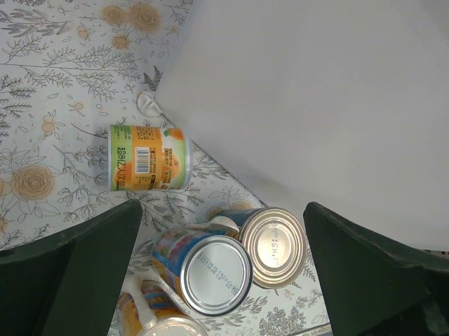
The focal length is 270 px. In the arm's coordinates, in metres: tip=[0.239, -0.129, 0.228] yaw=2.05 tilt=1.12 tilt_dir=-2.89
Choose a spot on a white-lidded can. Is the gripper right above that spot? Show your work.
White-lidded can: at (165, 325)
Going straight down, the gripper lands at: (150, 216)
Gap right in the image ≈ -0.010 m (measured in the arm's xy plane; from this camera angle, the point appears right of the landing spot)
Gap up in the image ≈ -0.084 m
Image right, in the arm's axes = (cos(yaw), sin(yaw)) = (cos(2.05), sin(2.05)) = (-0.461, 0.887)
Image up, in the arm's axes = (-sin(yaw), cos(yaw)) = (-0.887, -0.461)
Move = gap right × image right + gap up × image up = -0.010 × (-0.461, 0.887) + (-0.084) × (-0.887, -0.461) = (0.079, 0.030) m
Goal = tip + move = (0.239, -0.129) + (0.079, 0.030) = (0.318, -0.099) m
Distance to move = √(0.079² + 0.030²) = 0.085 m
Lined up (within 0.02 m)? 0.085 ≥ 0.02, so no
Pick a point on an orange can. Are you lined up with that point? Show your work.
Orange can: at (149, 157)
Going straight down, the gripper lands at: (150, 216)
Gap right in the image ≈ -0.017 m
Gap up in the image ≈ 0.057 m
Image right, in the arm's axes = (cos(yaw), sin(yaw)) = (cos(2.05), sin(2.05)) = (-0.461, 0.887)
Image up, in the arm's axes = (-sin(yaw), cos(yaw)) = (-0.887, -0.461)
Move = gap right × image right + gap up × image up = -0.017 × (-0.461, 0.887) + 0.057 × (-0.887, -0.461) = (-0.043, -0.041) m
Goal = tip + move = (0.239, -0.129) + (-0.043, -0.041) = (0.196, -0.170) m
Distance to move = √((-0.043)² + (-0.041)²) = 0.059 m
Lined up (within 0.02 m)? 0.059 ≥ 0.02, so no
